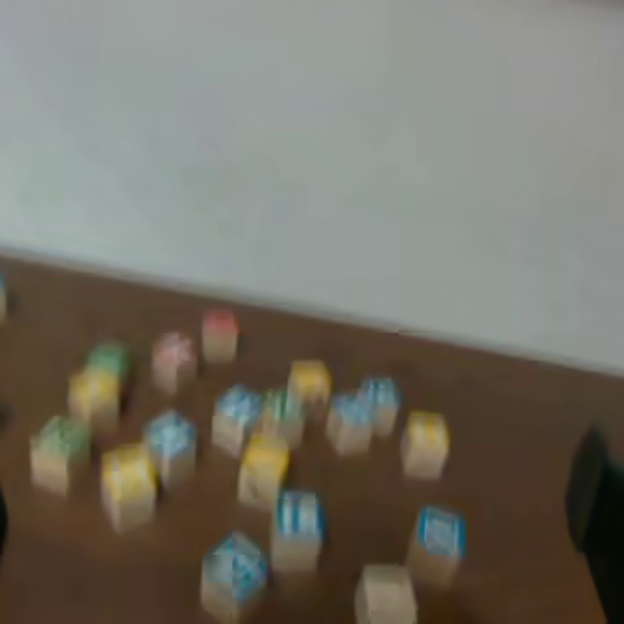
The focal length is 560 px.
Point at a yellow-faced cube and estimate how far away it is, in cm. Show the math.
Position in the image: (266, 451)
Edge pixels: (251, 506), (274, 436)
Apparent size = √((274 − 251)² + (506 − 436)²) = 74 px
True size ≈ 5.3 cm
Depth = focal length × true size ÷ apparent size = 560 × 5.3 ÷ 74 = 40.1 cm
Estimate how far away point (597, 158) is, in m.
0.544
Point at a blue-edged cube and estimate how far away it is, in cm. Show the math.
Position in the image: (435, 553)
Edge pixels: (428, 583), (446, 509)
Apparent size = √((446 − 428)² + (583 − 509)²) = 76 px
True size ≈ 5.1 cm
Depth = focal length × true size ÷ apparent size = 560 × 5.1 ÷ 76 = 37.6 cm
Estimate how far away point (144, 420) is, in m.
0.471
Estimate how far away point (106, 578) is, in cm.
34.4
